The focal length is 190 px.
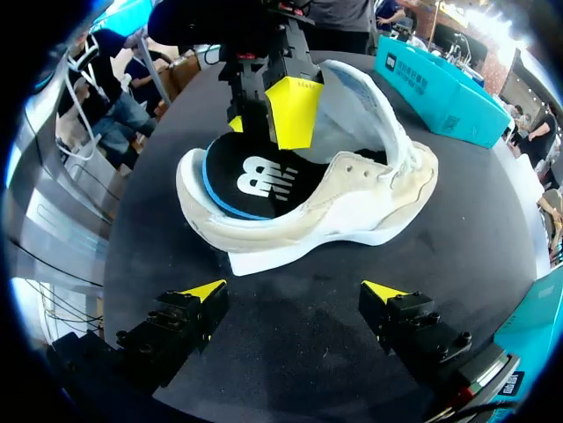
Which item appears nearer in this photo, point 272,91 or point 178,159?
point 272,91

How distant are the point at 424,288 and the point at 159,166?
449 mm

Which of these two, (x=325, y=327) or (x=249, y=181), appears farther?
(x=325, y=327)

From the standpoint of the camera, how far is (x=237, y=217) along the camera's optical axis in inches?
4.47

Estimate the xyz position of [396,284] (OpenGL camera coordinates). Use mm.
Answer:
(113, -74, -173)

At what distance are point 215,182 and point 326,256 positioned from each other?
0.136m

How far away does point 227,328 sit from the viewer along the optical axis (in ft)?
0.525

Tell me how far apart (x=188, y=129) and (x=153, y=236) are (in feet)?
0.766

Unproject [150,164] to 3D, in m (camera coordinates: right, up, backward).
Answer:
(-0.282, 0.103, -0.272)

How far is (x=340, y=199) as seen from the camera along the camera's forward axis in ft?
0.392

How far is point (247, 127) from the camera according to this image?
0.115 m

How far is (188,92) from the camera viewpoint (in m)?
0.406

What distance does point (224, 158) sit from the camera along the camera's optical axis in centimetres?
11.1

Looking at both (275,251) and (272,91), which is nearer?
(272,91)

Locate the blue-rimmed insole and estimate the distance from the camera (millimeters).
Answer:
(251, 176), 120 millimeters

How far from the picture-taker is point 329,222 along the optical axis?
0.427ft

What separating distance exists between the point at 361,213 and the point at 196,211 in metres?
0.122

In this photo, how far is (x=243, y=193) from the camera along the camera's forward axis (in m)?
0.114
